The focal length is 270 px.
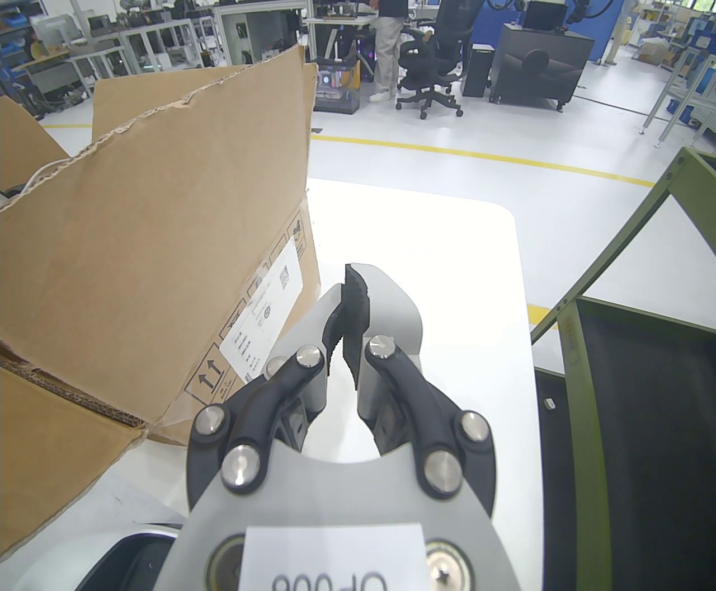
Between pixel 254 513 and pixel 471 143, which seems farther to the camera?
pixel 471 143

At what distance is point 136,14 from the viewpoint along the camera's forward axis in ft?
10.210

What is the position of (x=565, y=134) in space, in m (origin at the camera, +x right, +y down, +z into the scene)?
(2.104, -1.489, 2.321)

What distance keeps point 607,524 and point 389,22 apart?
3381 mm

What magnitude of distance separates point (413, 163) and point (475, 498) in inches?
91.31

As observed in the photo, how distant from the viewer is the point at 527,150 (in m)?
2.153

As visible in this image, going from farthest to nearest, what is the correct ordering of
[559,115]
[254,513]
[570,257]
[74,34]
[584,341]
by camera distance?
[74,34] > [559,115] > [570,257] > [584,341] > [254,513]

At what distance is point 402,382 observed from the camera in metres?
0.074

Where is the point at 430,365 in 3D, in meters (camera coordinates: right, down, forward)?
(0.104, 0.089, 0.319)

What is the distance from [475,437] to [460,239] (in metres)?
0.446

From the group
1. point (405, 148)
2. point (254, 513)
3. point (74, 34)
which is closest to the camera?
point (254, 513)

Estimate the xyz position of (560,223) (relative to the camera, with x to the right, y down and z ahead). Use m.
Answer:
(1.333, -0.418, 1.549)

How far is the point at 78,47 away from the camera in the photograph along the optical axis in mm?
2977

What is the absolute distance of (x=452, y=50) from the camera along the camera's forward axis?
2.311 metres

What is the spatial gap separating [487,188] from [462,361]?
1.908 metres

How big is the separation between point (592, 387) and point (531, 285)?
99.1 centimetres

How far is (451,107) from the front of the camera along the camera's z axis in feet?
8.698

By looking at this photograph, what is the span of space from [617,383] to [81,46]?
574.4 cm

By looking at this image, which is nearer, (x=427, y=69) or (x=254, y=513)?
(x=254, y=513)

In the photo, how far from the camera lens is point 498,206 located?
510mm

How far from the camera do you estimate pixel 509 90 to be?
102.81 inches

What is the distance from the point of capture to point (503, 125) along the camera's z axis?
2.480 m

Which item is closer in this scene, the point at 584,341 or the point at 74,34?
the point at 584,341
